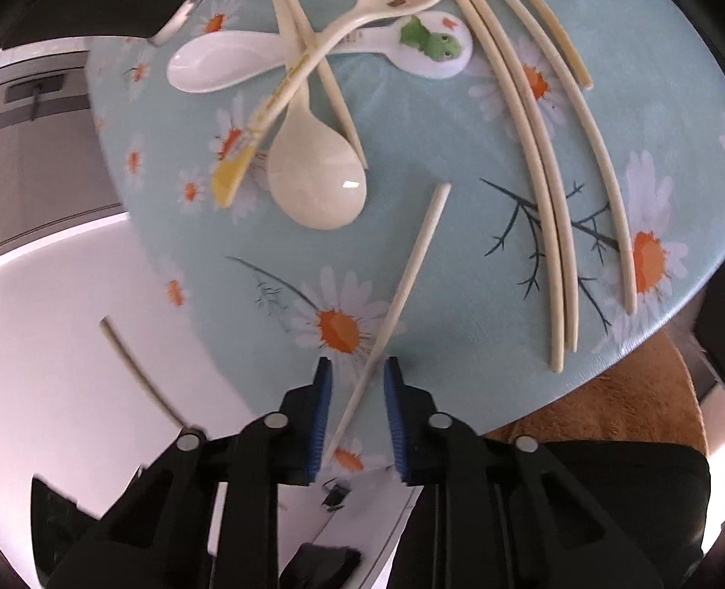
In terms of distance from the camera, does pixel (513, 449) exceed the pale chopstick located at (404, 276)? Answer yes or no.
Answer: no
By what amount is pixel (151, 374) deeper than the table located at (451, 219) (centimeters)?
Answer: 90.3
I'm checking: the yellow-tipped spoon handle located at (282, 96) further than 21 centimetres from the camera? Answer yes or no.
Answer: no
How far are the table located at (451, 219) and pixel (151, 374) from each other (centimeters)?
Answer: 137.8
